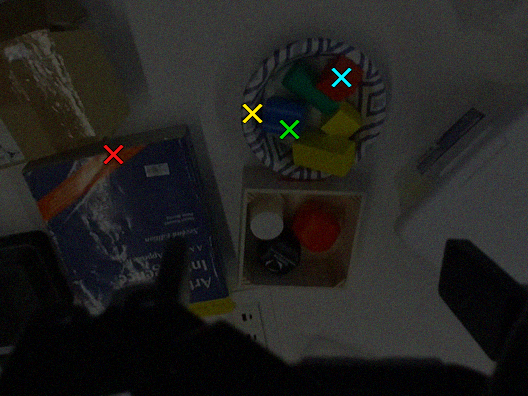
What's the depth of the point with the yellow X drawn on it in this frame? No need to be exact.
50 cm from the camera.

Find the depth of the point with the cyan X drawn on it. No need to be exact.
About 47 cm.

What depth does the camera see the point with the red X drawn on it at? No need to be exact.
Close to 50 cm.

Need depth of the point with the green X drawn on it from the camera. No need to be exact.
It's 50 cm away.

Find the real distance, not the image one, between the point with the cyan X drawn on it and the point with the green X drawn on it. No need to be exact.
Somewhere around 7 cm.

